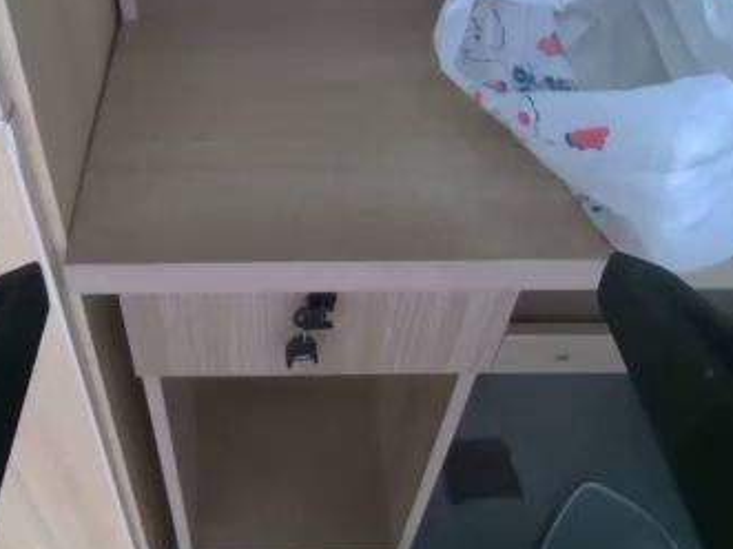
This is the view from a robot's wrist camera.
which is deeper the spot at (87, 52) or the spot at (65, 472)

the spot at (65, 472)

How much further from the lens than the spot at (720, 204) is the spot at (618, 541)? [mm]

around 596 mm

How far from the camera would you say the spot at (468, 505) is? [mm]

around 1079 mm

closer to camera: the spot at (565, 182) or the spot at (331, 443)?

the spot at (565, 182)

Straight-line distance, the spot at (87, 52) to the spot at (468, 505)? [mm]

around 832 mm

